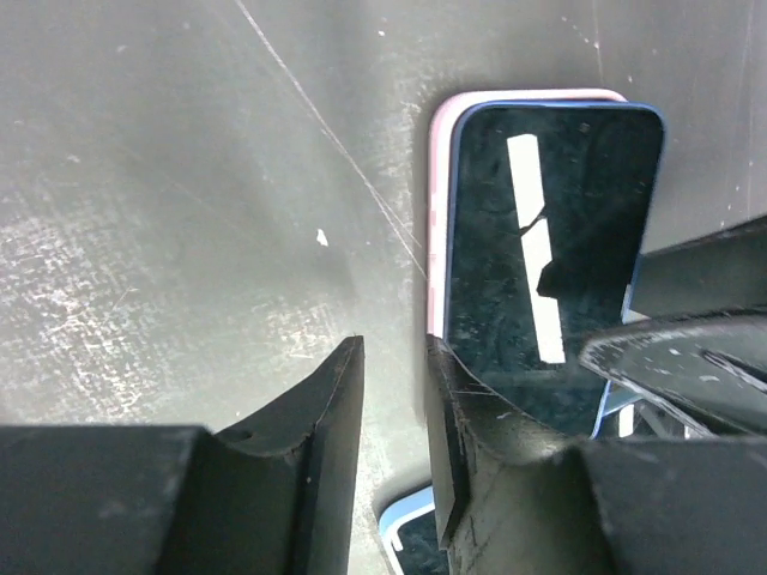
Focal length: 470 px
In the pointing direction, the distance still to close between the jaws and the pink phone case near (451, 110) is 2.6 in.
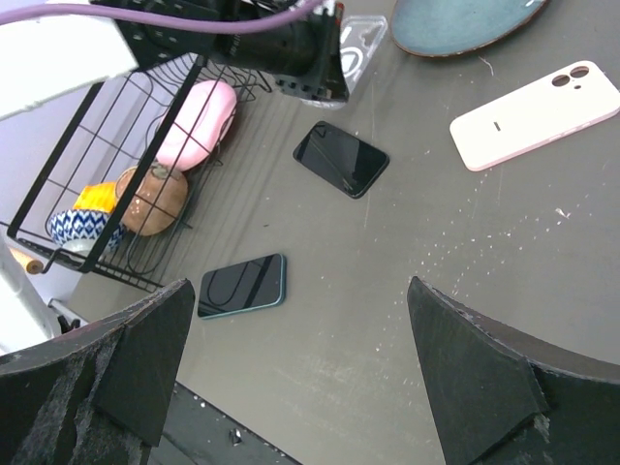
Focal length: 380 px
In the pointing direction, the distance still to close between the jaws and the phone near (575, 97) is 10.8 in.
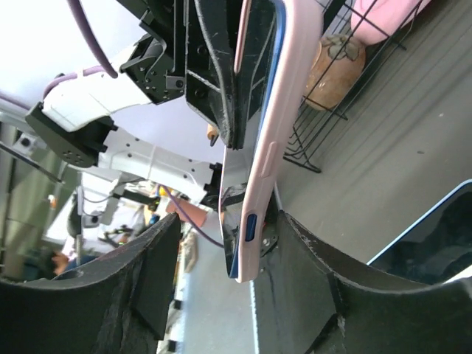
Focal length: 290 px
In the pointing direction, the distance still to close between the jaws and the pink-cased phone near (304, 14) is 0.6 in.
